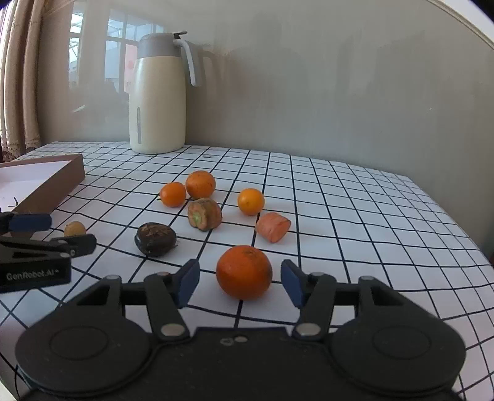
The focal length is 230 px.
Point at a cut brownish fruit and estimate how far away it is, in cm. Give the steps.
Location: (203, 212)
Endpoints: (188, 218), (221, 210)
Span in the image = √((221 − 188)² + (218 − 210)²) = 34 px
True span ≈ 3.7 cm
Distance from the camera = focal length × true span / span in the image = 230 × 3.7 / 34 = 25.0 cm
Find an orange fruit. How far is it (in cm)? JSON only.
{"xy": [244, 272], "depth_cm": 14.0}
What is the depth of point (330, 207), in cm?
31.4
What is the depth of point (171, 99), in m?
0.43
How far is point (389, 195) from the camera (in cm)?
37.9
